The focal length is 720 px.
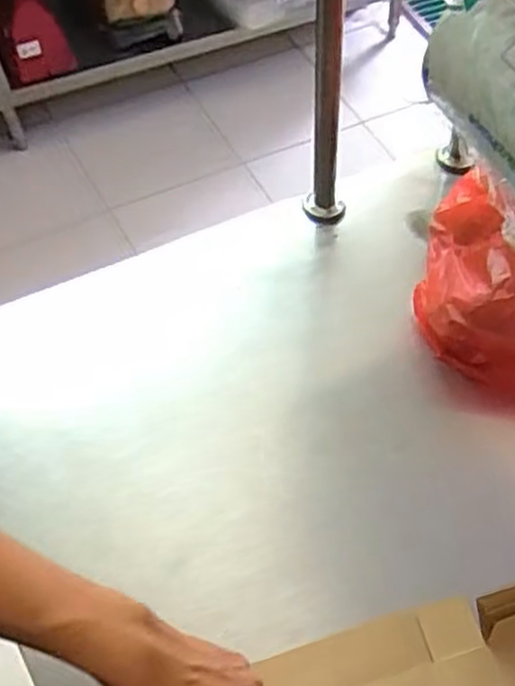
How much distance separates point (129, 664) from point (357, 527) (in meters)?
0.28

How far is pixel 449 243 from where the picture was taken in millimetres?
756

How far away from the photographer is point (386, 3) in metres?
2.33

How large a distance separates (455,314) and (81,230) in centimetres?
166.3

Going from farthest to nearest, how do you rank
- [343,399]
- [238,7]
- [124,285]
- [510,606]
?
[238,7] → [124,285] → [343,399] → [510,606]

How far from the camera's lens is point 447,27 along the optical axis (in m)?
0.48

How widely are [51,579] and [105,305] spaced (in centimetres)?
43.6

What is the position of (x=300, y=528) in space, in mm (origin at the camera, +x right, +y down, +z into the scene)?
(38, 171, 650)

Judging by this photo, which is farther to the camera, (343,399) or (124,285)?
(124,285)

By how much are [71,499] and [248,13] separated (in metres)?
1.84

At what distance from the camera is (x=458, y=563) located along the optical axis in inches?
24.31

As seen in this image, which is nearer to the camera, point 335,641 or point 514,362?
point 335,641

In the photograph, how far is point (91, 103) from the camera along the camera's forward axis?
216.2 cm

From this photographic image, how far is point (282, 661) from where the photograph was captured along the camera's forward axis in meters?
0.56

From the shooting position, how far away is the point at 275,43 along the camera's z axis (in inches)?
88.89

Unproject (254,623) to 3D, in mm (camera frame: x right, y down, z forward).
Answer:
(-5, 238, 587)

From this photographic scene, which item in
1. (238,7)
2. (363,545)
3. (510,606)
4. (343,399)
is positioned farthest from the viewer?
(238,7)

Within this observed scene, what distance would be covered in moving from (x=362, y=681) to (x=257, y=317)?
0.40m

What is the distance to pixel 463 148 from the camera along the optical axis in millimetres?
872

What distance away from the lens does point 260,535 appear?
25.35 inches

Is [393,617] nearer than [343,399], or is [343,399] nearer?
[393,617]

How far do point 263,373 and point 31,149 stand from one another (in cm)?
164.5

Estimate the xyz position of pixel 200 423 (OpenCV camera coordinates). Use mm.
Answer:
(-54, 81, 717)
